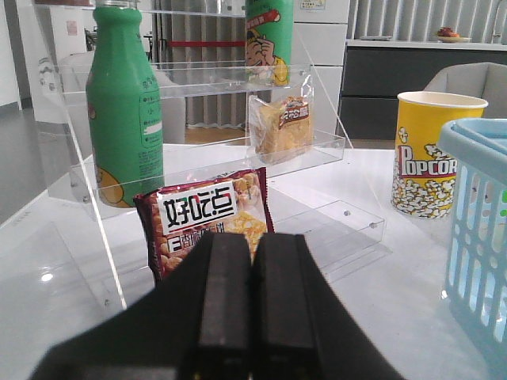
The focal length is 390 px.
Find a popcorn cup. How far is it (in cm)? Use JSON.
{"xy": [432, 155], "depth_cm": 55.3}
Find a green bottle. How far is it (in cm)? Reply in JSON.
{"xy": [122, 103], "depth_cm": 34.1}
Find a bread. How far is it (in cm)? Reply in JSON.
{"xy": [278, 125], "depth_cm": 47.7}
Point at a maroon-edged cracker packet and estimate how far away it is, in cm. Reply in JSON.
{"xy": [211, 218], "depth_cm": 37.1}
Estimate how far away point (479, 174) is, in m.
0.323
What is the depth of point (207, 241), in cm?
10.9
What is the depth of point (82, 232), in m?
0.532
